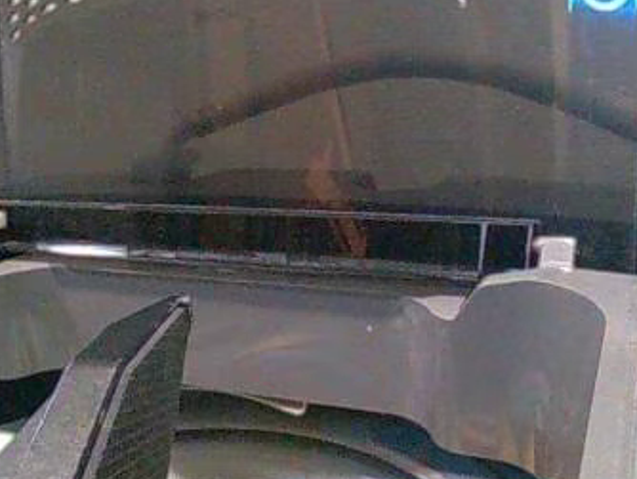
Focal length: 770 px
Depth reading at the surface at 126,48?
[A] 1.566 meters
[B] 0.665 meters
[C] 0.433 meters
[D] 1.020 meters
[C]
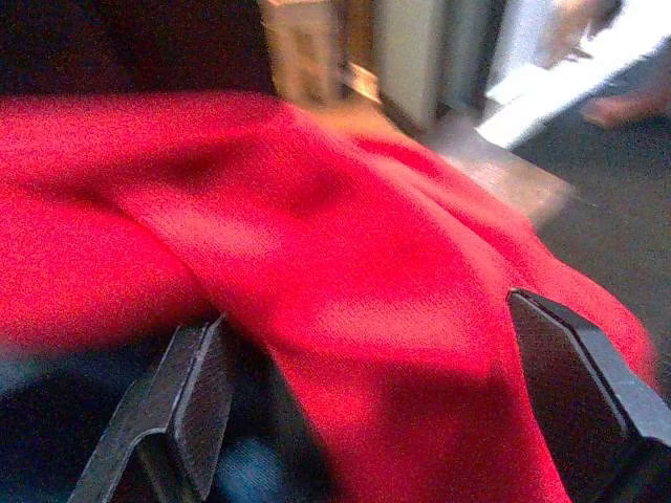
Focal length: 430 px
Depth reading at the surface at 498,283?
[A] 0.026 meters
[B] 0.215 meters
[C] 0.107 meters
[D] 0.053 meters
[C]
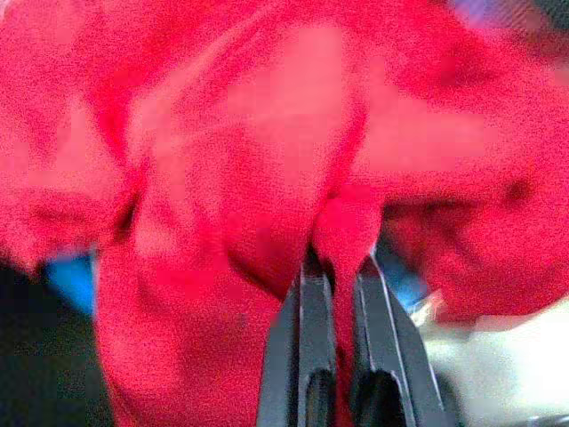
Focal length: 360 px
Depth reading at the surface at 354,138?
[A] 0.203 meters
[B] 0.094 meters
[C] 0.298 meters
[D] 0.138 meters
[B]
